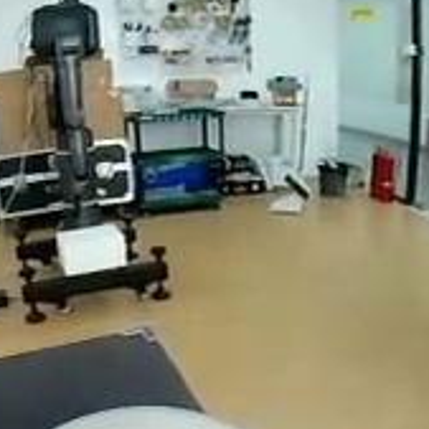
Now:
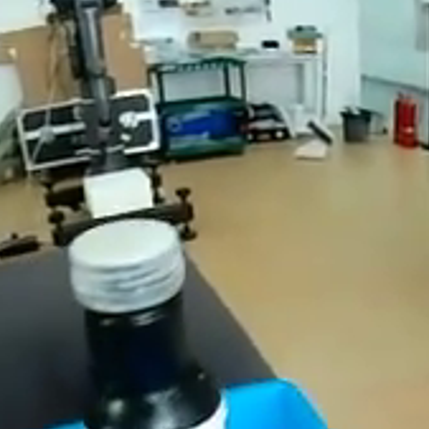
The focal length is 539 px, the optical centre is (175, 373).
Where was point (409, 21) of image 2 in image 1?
[391, 72]
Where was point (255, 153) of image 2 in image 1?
[230, 206]
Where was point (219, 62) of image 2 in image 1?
[198, 112]
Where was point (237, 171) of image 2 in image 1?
[212, 225]
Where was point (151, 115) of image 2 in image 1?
[126, 166]
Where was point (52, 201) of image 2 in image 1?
[23, 254]
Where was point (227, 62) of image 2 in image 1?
[205, 112]
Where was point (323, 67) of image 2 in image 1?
[302, 119]
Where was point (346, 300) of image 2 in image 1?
[324, 368]
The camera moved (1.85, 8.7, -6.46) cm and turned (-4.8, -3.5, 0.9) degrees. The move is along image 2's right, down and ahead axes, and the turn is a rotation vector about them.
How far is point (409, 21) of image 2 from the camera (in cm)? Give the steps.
In image 1: (391, 72)
Lens distortion: too large to triangulate
Depth ≈ 331.1 cm
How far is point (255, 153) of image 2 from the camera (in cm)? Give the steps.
In image 1: (230, 206)
Lens distortion: too large to triangulate
Depth ≈ 364.8 cm
